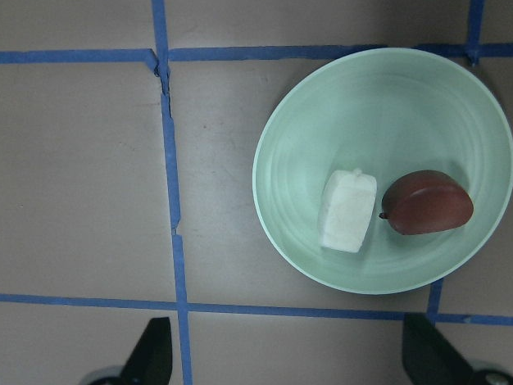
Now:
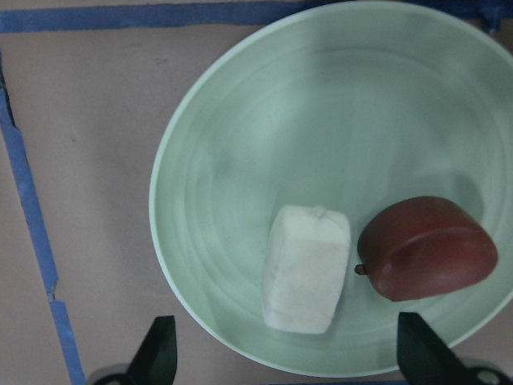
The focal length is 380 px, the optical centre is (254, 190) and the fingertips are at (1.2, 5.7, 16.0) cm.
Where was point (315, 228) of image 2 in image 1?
[355, 181]
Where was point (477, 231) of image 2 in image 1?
[460, 190]
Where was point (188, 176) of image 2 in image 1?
[275, 151]
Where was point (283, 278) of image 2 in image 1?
[334, 212]
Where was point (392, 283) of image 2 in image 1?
[403, 223]
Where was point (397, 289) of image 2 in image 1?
[406, 226]
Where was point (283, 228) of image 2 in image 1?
[334, 180]
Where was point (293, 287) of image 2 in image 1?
[339, 218]
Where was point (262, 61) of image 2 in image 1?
[328, 80]
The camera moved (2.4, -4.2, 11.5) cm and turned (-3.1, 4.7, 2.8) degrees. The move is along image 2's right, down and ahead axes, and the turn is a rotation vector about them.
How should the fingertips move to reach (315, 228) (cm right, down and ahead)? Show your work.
In image 1: (355, 181)
Lens distortion: small
Without the rotation = (355, 181) rotated by (3.1, -4.7, -2.8) degrees = (321, 157)
Shift in y = 157 − 228 = -71 px
Pixels from centre = 157 − 190 = -33 px
Depth = (focal length × move down − pixels from centre × move ahead) / shift = (380 × (-4.2) − (-33) × 11.5) / (-71) = (-1596 − (-379.5)) / (-71) = -1216.5 / (-71) = 17.1 cm
Right of the camera = (x − centre x) × depth / focal length = (315 − 254) × 17.1 / 380 = 2.7 cm
Down from the camera = (y − centre y) × depth / focal length = (228 − 190) × 17.1 / 380 = 1.7 cm
From the fingertips = (right, down, depth) − fingertips = (2.7, 1.7, 17.1) − (1.2, 5.7, 16.0) = (1.5, -4.0, 1.1) cm
If I closed now, would that point be between the fingertips? no
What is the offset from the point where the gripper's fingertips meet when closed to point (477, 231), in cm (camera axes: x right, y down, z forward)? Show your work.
In image 1: (460, 190)
Lens distortion: small
Without the rotation = (460, 190) rotated by (3.1, -4.7, -2.8) degrees = (421, 161)
Shift in y = 161 − 231 = -70 px
Pixels from centre = 161 − 190 = -29 px
Depth = (focal length × move down − pixels from centre × move ahead) / shift = (380 × (-4.2) − (-29) × 11.5) / (-70) = (-1596 − (-333.5)) / (-70) = -1262.5 / (-70) = 18.0 cm
Right of the camera = (x − centre x) × depth / focal length = (477 − 254) × 18.0 / 380 = 10.6 cm
Down from the camera = (y − centre y) × depth / focal length = (231 − 190) × 18.0 / 380 = 1.9 cm
From the fingertips = (right, down, depth) − fingertips = (10.6, 1.9, 18.0) − (1.2, 5.7, 16.0) = (9.4, -3.8, 2.0) cm
If I closed now, would that point be between the fingertips? no
